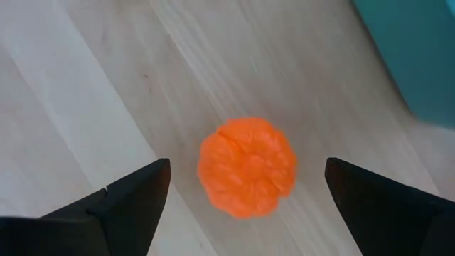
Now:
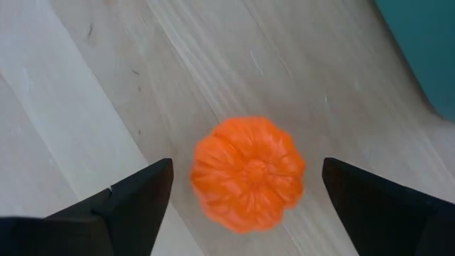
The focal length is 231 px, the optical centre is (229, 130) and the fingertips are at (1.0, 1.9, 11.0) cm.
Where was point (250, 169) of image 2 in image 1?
[249, 163]
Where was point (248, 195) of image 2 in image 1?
[248, 186]
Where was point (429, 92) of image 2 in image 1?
[405, 96]
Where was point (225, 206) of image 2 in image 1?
[228, 195]
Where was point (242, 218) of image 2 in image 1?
[242, 205]
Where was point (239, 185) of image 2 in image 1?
[241, 177]
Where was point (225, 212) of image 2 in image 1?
[228, 201]
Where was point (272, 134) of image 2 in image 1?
[269, 133]
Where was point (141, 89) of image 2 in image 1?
[152, 91]
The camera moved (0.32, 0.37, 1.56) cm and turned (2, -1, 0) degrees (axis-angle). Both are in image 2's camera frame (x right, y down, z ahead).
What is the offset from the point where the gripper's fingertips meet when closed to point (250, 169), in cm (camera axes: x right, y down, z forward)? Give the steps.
In image 1: (249, 163)
Lens distortion: small
Corrected for the turn = (249, 163) rotated by (-2, 1, 0) degrees = (253, 171)
Shift in x = 253 - 250 = 3 px, too small to triangulate
Depth ≈ 9.1 cm
Right of the camera = (x - centre x) × depth / focal length = (250 - 229) × 9.1 / 231 = 0.8 cm
Down from the camera = (y - centre y) × depth / focal length = (169 - 130) × 9.1 / 231 = 1.5 cm
Offset = (right, down, depth) - fingertips = (0.8, 1.5, 9.1) - (1.0, 1.9, 11.0) = (-0.2, -0.4, -1.9) cm
Between the fingers? yes
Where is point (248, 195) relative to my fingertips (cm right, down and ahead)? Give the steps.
In image 1: (248, 186)
Lens distortion: small
Corrected for the turn = (248, 186) rotated by (-2, 1, 0) degrees = (252, 195)
Shift in x = 252 - 248 = 4 px, too small to triangulate
Depth ≈ 9.2 cm
Right of the camera = (x - centre x) × depth / focal length = (248 - 229) × 9.2 / 231 = 0.8 cm
Down from the camera = (y - centre y) × depth / focal length = (195 - 130) × 9.2 / 231 = 2.6 cm
Offset = (right, down, depth) - fingertips = (0.8, 2.6, 9.2) - (1.0, 1.9, 11.0) = (-0.2, 0.7, -1.8) cm
Between the fingers? yes
